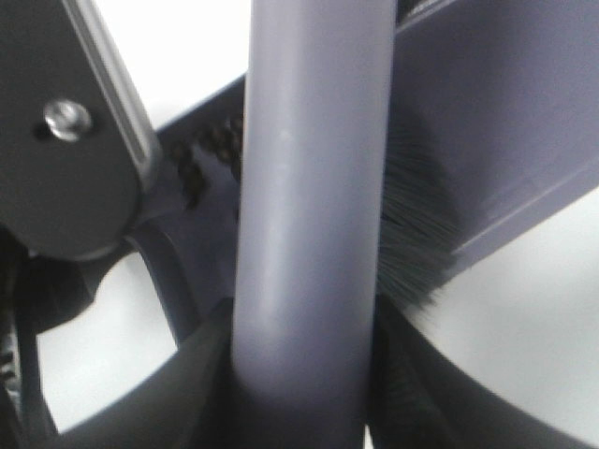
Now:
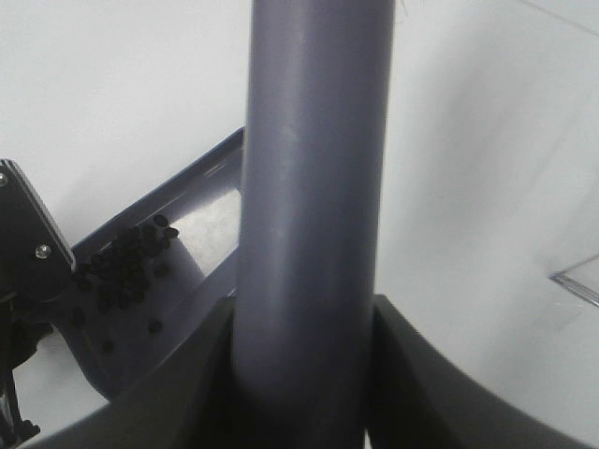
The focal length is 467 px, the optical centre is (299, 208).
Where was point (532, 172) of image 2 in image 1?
out of view
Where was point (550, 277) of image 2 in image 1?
out of view
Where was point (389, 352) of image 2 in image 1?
on the gripper
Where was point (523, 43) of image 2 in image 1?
out of view
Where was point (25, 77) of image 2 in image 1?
out of view
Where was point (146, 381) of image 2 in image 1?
on the gripper
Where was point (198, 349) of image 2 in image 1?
on the gripper
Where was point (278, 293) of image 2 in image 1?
moved
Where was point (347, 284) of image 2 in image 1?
moved
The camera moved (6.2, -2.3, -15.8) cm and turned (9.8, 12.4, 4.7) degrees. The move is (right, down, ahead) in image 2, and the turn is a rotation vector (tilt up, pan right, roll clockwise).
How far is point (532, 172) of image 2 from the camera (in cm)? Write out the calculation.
Same point in image 1: out of view, so can't triangulate
Estimated depth ≈ 32.7 cm
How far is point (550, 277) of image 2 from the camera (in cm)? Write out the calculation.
Same point in image 1: out of view, so can't triangulate
Estimated depth ≈ 30.9 cm
